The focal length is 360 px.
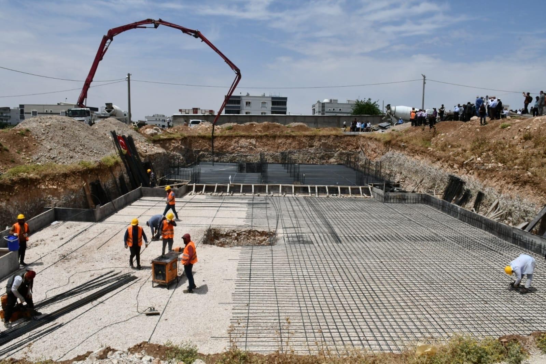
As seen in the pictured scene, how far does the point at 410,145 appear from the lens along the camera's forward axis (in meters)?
19.0

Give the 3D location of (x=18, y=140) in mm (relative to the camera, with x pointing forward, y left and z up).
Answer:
(14195, 10111, 1665)

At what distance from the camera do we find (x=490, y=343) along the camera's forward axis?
4.86 meters

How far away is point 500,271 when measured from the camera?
7785mm

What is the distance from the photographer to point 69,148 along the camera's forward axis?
1497 cm

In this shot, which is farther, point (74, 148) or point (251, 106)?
point (251, 106)

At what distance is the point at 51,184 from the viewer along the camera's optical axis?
11.4 meters

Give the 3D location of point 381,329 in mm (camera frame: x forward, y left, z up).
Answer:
(5484, -1675, -2266)

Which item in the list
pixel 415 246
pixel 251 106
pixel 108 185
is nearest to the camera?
pixel 415 246

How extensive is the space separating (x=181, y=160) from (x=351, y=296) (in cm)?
1972

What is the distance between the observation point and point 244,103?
67.8 m

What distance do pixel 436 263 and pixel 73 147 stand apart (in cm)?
1452

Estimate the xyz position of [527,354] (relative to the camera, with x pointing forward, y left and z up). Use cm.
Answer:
(479, -342, -231)

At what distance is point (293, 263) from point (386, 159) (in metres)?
15.0

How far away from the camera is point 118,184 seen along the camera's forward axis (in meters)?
15.1

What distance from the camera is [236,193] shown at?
15.7 meters

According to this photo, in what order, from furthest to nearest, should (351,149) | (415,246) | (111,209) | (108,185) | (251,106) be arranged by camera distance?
1. (251,106)
2. (351,149)
3. (108,185)
4. (111,209)
5. (415,246)

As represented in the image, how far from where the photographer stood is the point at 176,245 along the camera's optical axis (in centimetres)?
915

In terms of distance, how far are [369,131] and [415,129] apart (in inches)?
331

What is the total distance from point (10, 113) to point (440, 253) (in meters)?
85.3

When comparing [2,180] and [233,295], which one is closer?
[233,295]

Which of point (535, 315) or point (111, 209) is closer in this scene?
point (535, 315)

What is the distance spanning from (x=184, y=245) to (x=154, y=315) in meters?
3.54
